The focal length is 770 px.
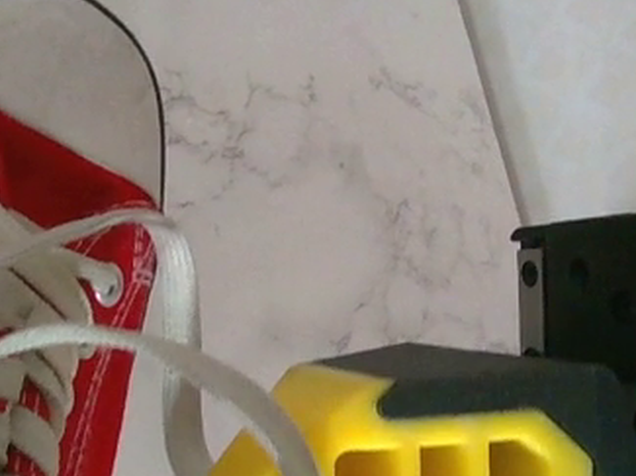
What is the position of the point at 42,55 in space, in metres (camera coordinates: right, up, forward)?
(-0.060, 0.040, 0.170)

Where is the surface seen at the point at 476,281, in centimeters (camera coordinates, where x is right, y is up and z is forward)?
(9.9, -2.8, 48.3)

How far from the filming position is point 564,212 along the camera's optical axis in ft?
2.104

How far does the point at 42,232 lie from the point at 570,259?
110 millimetres

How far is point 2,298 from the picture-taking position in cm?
14.0

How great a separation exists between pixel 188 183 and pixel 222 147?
29 mm

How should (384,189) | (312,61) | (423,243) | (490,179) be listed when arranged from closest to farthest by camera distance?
(312,61) → (384,189) → (423,243) → (490,179)

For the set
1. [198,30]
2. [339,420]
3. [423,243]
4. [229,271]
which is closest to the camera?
[339,420]

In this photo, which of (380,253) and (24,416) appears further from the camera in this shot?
(380,253)

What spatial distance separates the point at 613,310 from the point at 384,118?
11.70 inches

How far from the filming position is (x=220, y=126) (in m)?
0.296

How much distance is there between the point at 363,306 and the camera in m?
0.352

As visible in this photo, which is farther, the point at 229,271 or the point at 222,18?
the point at 222,18

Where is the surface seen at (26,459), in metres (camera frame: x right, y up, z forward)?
(-0.048, -0.037, 0.123)

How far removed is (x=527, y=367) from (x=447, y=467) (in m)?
0.020

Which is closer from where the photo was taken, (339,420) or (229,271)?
(339,420)

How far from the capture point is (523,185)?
65.5 cm

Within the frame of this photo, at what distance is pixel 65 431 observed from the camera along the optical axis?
14.8cm

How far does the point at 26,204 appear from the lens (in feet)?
0.533

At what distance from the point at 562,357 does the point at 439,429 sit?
2.03 inches

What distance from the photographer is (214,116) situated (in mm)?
294

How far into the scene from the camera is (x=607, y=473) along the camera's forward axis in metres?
0.121

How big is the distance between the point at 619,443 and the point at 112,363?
0.108 metres
